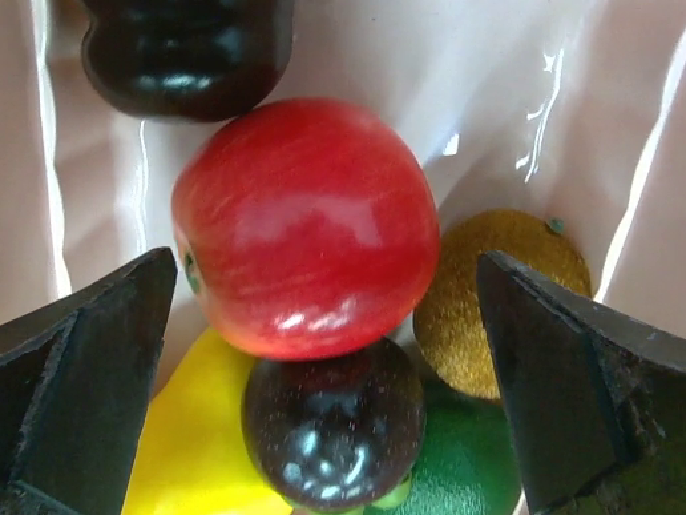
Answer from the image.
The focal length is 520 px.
How should I move, left or right, to get my gripper in line with the green fruit?
=> right
Compute the depth of the green fruit in camera coordinates.
=> 189 mm
